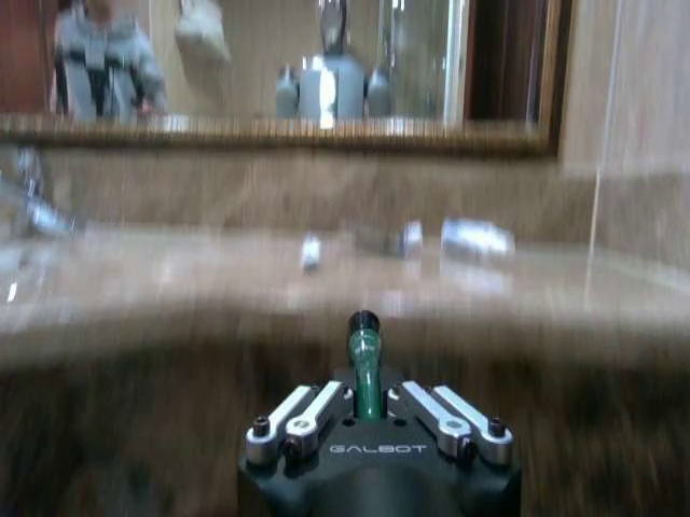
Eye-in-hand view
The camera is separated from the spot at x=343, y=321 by 34.4 cm.
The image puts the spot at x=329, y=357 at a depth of 35.1 cm.
